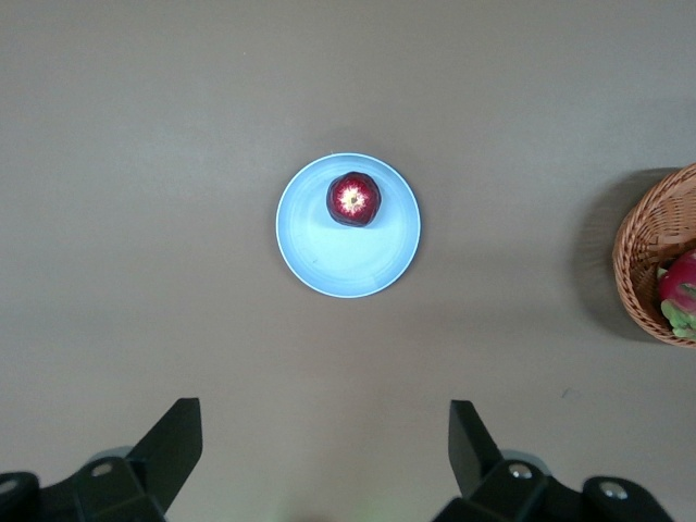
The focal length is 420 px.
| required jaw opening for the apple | 67 mm |
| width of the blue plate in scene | 199 mm |
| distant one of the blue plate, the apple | the blue plate |
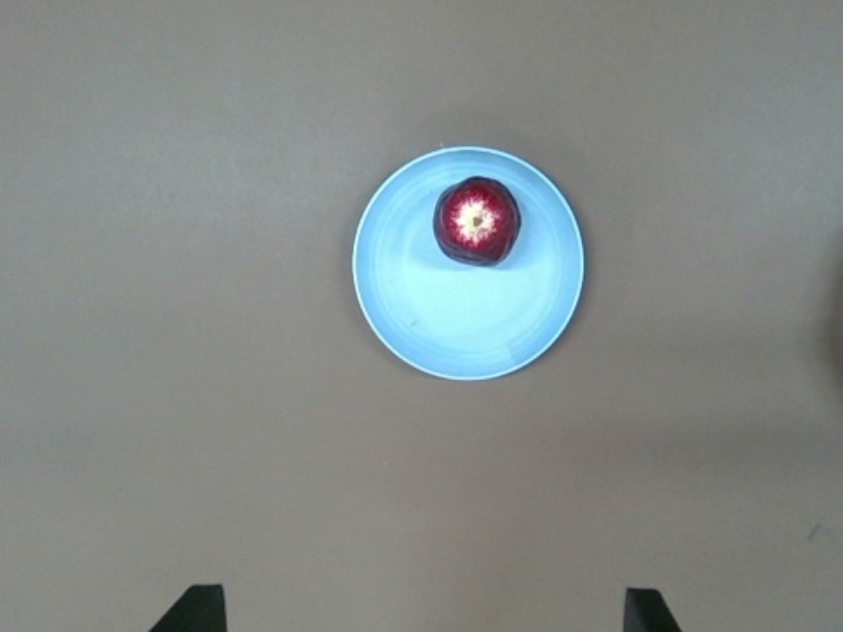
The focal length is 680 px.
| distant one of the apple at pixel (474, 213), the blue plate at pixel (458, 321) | the blue plate |
